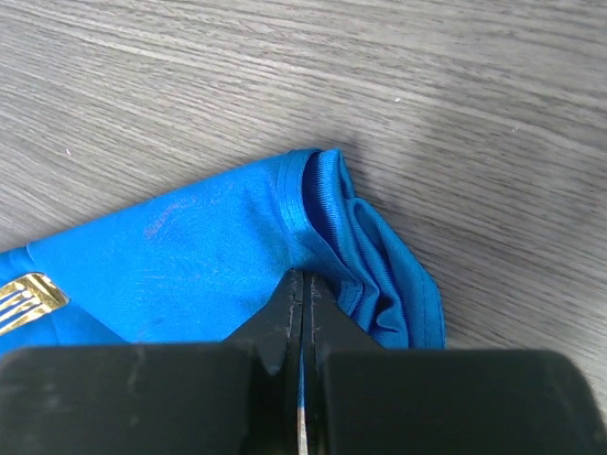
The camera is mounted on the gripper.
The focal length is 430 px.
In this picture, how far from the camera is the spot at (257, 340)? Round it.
about 0.09 m
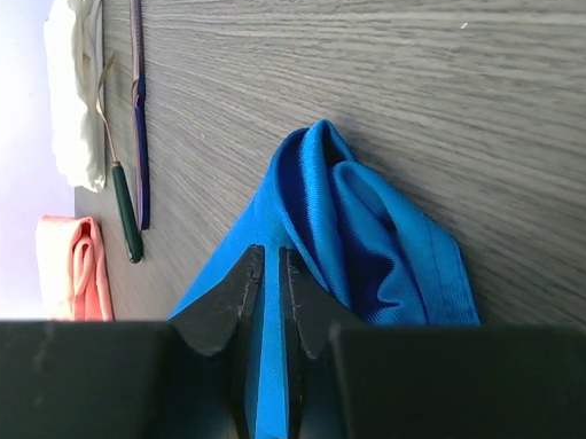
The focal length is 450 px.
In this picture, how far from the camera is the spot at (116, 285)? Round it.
about 0.47 m
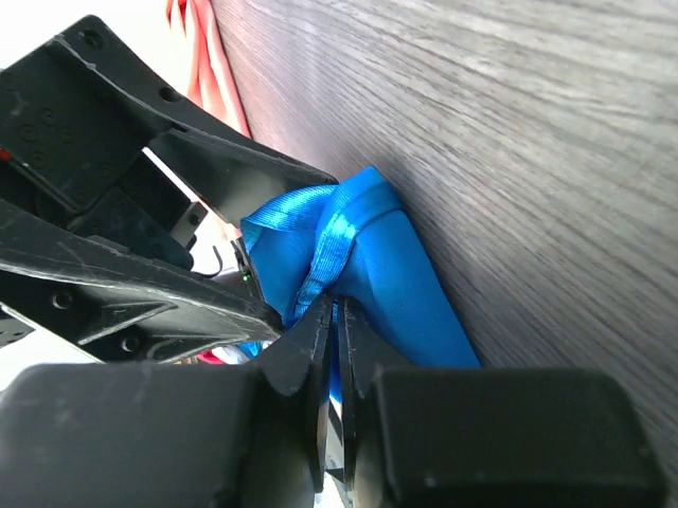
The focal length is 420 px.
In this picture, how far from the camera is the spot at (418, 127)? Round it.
about 0.10 m
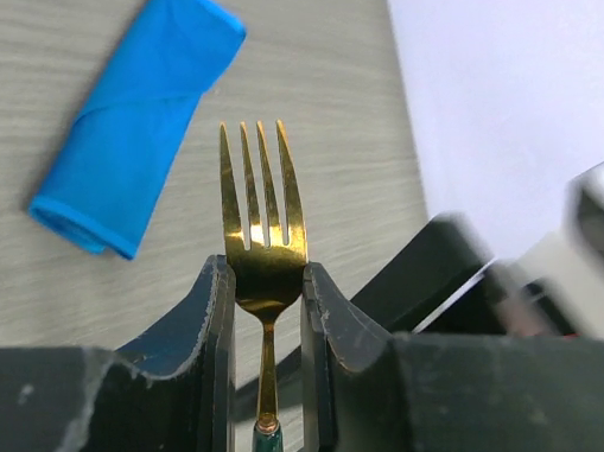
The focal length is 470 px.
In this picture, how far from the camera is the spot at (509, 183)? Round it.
about 0.73 m
